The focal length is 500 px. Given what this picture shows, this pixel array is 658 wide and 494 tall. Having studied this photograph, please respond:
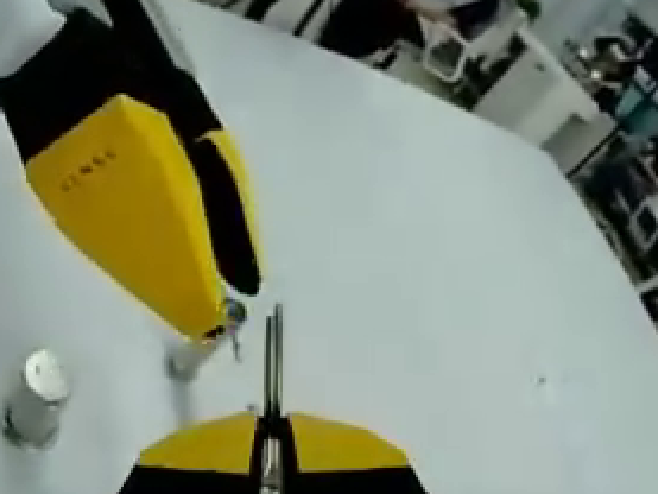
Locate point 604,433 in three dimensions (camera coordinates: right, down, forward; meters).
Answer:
(0.315, 0.213, 0.480)

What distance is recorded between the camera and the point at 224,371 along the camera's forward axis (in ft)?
0.868

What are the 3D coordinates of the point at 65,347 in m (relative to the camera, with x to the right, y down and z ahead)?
(-0.123, 0.051, 0.214)

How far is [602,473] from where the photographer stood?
0.431m

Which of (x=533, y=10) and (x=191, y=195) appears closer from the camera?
(x=191, y=195)

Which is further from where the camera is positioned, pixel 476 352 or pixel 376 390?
pixel 476 352

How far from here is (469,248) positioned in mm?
530

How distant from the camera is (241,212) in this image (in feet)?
0.441

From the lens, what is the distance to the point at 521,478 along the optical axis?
35.5cm

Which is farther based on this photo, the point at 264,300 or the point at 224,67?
the point at 224,67

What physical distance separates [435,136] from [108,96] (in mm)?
632

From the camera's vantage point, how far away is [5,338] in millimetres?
196

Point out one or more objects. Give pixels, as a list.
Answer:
- thin cotter pin (271, 376)

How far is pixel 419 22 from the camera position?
2.269 metres

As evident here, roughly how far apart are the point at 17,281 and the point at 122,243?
168mm

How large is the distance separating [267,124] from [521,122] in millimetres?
3161

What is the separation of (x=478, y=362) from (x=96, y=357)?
310 millimetres

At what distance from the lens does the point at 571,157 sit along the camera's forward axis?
3.633 m
